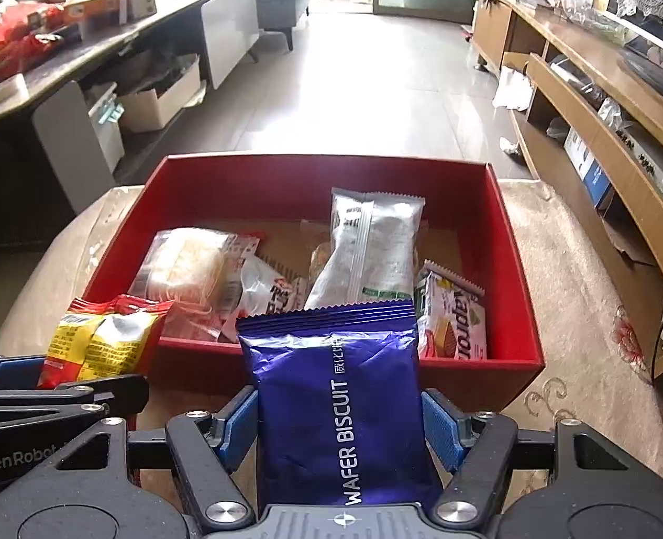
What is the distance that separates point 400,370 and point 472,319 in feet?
0.435

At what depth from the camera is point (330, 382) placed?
0.433 feet

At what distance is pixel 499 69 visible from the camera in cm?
108.9

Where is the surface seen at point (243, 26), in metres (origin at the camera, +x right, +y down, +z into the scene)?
(-0.313, -0.862, 1.166)

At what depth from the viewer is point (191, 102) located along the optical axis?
886mm

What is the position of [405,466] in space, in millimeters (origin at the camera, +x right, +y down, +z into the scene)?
(25, 65, 117)

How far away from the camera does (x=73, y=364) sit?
0.500ft

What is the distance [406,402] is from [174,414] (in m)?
0.179

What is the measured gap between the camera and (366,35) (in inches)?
67.45

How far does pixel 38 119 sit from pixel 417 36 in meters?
1.898

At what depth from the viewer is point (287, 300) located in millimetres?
273

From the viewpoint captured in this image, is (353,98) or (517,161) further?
(353,98)

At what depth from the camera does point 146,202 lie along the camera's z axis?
0.286 metres

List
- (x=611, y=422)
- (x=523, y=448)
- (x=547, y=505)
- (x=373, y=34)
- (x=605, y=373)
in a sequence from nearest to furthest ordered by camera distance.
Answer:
(x=547, y=505), (x=523, y=448), (x=611, y=422), (x=605, y=373), (x=373, y=34)

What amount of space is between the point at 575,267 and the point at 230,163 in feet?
1.038

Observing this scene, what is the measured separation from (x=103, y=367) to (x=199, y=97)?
93.1cm

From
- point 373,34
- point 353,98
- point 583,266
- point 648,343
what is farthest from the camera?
point 373,34

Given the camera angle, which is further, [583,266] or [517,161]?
[517,161]

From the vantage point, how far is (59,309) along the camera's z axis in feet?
0.970

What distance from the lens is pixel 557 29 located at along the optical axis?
0.643 meters

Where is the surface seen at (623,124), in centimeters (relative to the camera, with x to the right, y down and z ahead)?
(43.6, -23.2, 44.0)

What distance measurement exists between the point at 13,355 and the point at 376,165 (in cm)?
36.4

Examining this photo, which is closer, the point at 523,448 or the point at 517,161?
the point at 523,448
